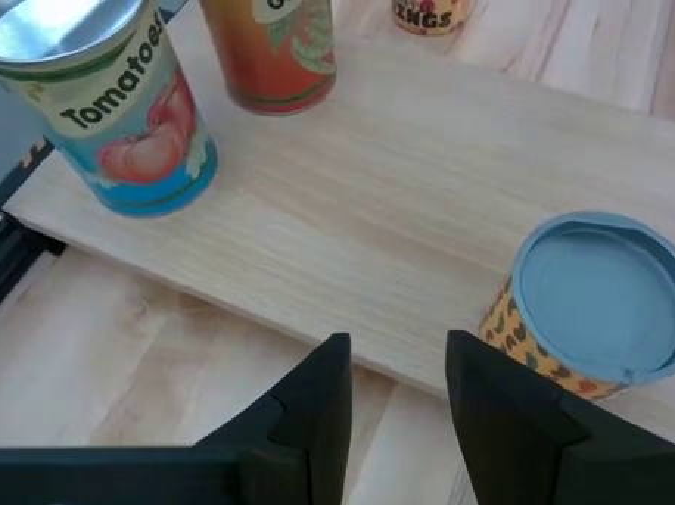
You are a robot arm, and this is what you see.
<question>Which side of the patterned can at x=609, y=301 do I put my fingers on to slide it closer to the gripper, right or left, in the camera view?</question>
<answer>Right</answer>
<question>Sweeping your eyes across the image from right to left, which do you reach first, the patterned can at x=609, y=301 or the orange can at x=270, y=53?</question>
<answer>The patterned can</answer>
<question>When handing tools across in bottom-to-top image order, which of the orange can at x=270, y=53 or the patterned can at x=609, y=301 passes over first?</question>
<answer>The patterned can</answer>
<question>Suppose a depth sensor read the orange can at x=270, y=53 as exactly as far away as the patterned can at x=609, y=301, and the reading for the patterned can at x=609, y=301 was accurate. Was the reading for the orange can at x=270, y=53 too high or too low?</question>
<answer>Too low</answer>
